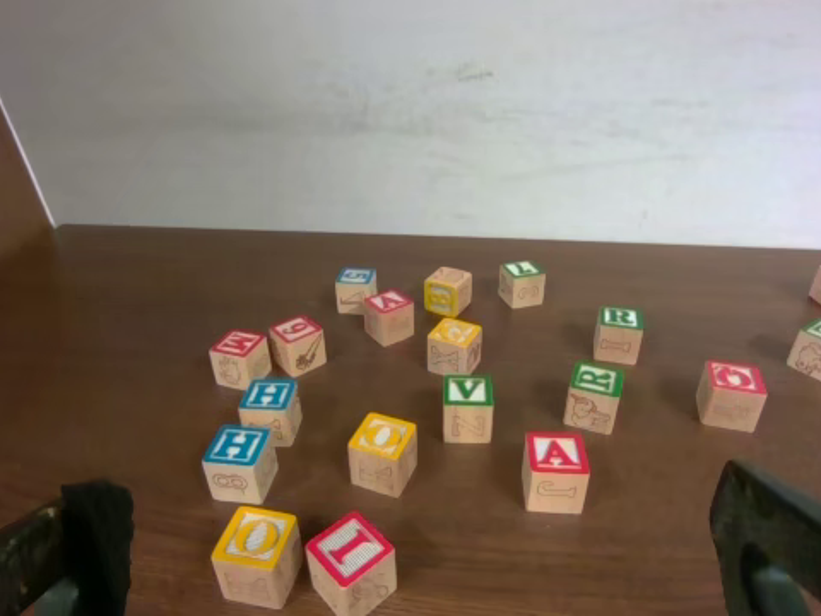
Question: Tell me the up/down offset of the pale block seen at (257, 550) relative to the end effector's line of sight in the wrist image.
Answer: 136 millimetres down.

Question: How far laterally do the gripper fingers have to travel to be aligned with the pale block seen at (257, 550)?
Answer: 66 millimetres to the left.

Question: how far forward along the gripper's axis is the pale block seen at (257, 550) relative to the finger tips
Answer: 106 millimetres.

